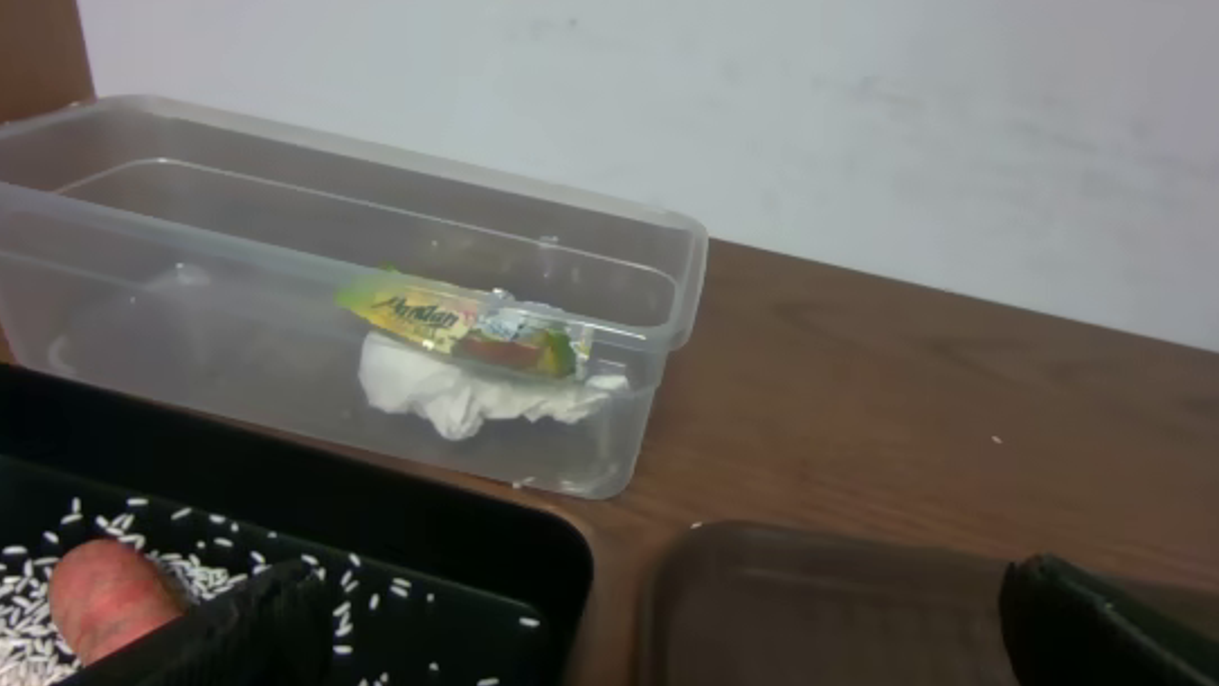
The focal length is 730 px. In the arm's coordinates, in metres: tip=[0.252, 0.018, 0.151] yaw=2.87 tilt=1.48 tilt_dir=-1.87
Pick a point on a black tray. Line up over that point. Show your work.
Black tray: pixel (50, 441)
Going straight down, the gripper lands: below the image
Gap right in the image ≈ -0.210 m
Gap up in the image ≈ 0.155 m
Image right, in the arm's axes = (cos(yaw), sin(yaw)) = (cos(2.87), sin(2.87)) = (-0.963, 0.268)
Image up, in the arm's axes = (-sin(yaw), cos(yaw)) = (-0.268, -0.963)
Move = gap right × image right + gap up × image up = -0.210 × (-0.963, 0.268) + 0.155 × (-0.268, -0.963) = (0.161, -0.206) m
Goal = tip + move = (0.252, 0.018) + (0.161, -0.206) = (0.413, -0.188) m
Distance to move = √(0.161² + (-0.206)²) = 0.261 m
Lined up already (within 0.02 m)? 0.261 ≥ 0.02, so no
